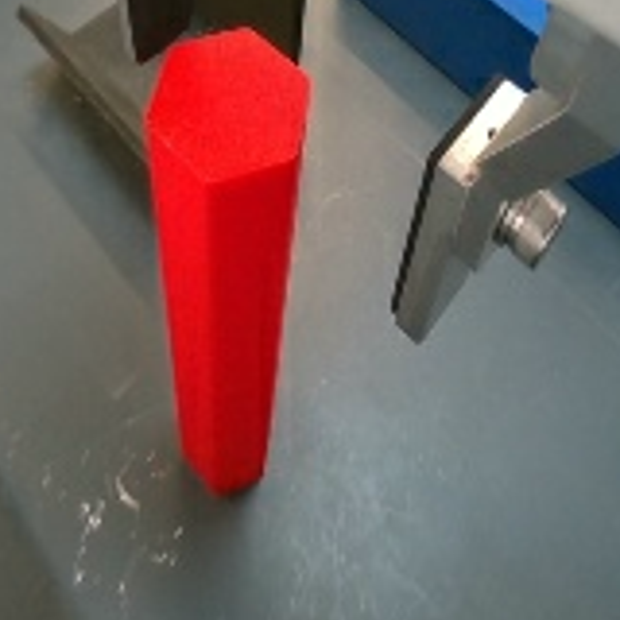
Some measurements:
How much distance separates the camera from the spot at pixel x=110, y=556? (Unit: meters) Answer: The estimated depth of the spot at pixel x=110, y=556 from the camera is 0.240 m.
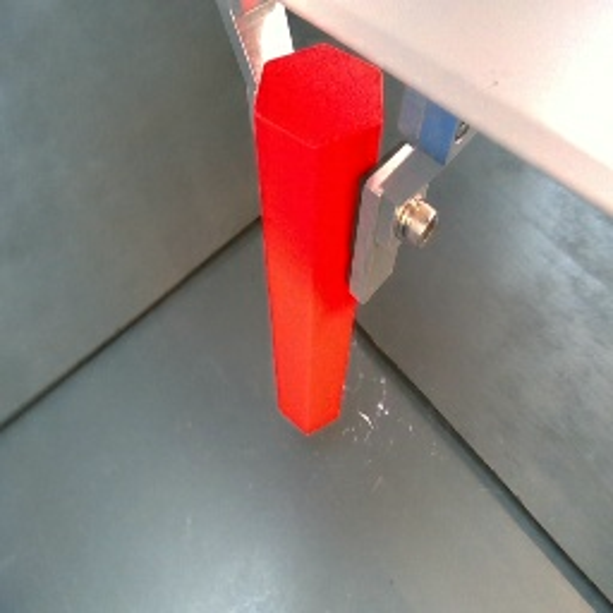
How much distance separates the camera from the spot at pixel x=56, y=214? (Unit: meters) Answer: The estimated depth of the spot at pixel x=56, y=214 from the camera is 0.278 m.
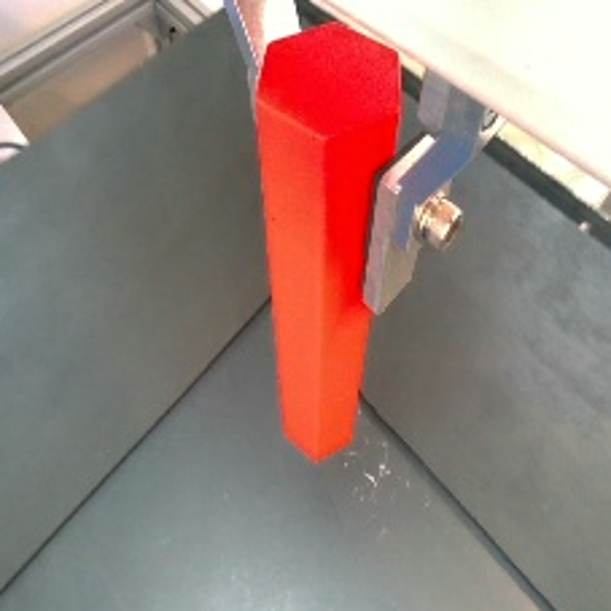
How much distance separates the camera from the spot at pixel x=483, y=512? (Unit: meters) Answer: The estimated depth of the spot at pixel x=483, y=512 from the camera is 0.361 m.
